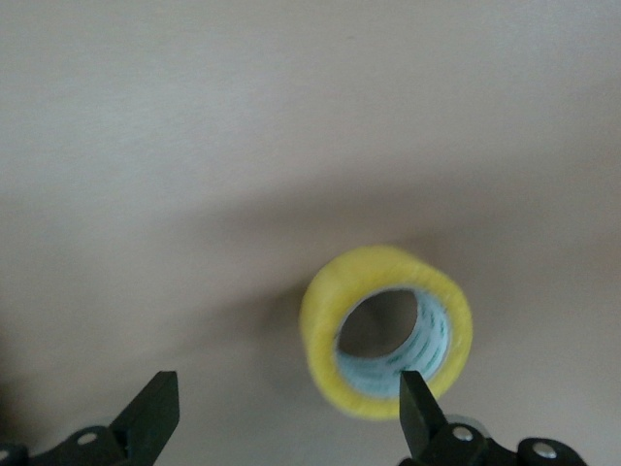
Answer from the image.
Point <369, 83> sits 22.2 centimeters from the camera.
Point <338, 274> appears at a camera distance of 20.9 centimeters.
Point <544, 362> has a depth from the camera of 28.4 centimeters.
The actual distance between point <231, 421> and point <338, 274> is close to 13.2 centimeters.
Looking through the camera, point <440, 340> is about 21.8 centimeters away.
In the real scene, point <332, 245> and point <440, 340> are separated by 8.5 centimeters, point to point.
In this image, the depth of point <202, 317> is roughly 23.4 centimeters.
